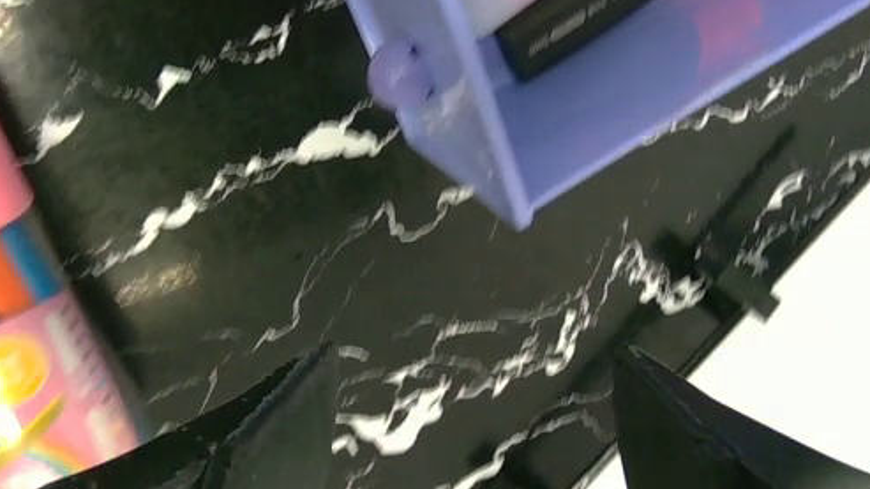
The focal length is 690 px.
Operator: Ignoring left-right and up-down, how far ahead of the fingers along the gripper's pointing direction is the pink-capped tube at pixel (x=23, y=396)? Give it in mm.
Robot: Measured along the approach axis, the fingertips are short of the pink-capped tube at pixel (x=23, y=396) by 9 millimeters.
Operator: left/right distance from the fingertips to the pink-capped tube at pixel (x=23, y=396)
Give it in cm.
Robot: The left/right gap between the gripper fingers and the pink-capped tube at pixel (x=23, y=396) measures 11.7 centimeters to the left.
